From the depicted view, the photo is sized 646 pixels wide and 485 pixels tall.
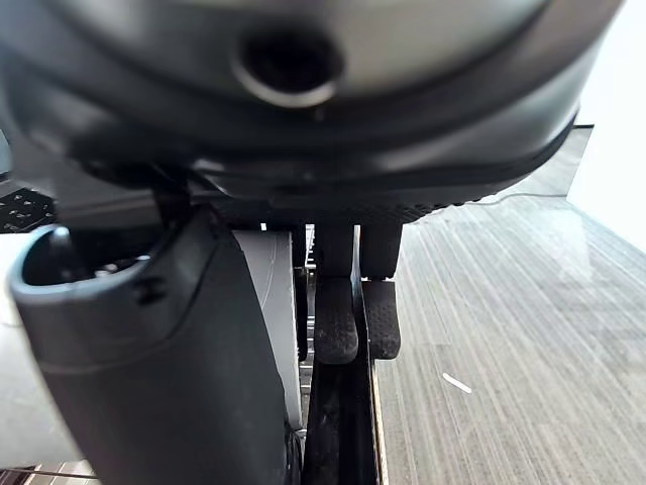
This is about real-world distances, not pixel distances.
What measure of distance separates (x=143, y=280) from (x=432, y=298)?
943 millimetres

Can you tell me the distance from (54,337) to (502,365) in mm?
846

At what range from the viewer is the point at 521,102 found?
0.050m

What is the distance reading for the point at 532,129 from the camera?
5.5cm

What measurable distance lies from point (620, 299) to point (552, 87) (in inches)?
42.53

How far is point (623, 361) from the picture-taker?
0.677 meters

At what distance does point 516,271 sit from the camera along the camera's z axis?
0.947 metres

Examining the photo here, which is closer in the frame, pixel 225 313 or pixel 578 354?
pixel 225 313

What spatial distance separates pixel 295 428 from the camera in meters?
0.086

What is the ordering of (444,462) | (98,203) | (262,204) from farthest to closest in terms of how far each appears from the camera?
(444,462), (262,204), (98,203)

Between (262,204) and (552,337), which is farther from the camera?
(552,337)

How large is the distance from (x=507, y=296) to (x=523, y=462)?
43.6 centimetres

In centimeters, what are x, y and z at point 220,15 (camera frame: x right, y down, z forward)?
(-1.3, -3.0, 3.9)

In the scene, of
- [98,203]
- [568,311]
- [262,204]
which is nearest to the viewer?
[98,203]

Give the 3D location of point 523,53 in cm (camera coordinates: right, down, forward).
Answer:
(2.9, -2.9, 4.4)

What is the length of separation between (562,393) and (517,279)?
35.8cm

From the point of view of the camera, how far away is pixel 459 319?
2.733ft

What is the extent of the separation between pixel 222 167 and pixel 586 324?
1.003 meters

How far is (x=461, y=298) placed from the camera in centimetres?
89.2

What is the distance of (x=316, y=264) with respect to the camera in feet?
0.408

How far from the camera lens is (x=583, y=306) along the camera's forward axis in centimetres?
81.0

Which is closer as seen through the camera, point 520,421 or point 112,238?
point 112,238

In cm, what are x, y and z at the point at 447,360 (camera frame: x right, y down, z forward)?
(30.2, 25.5, 74.2)
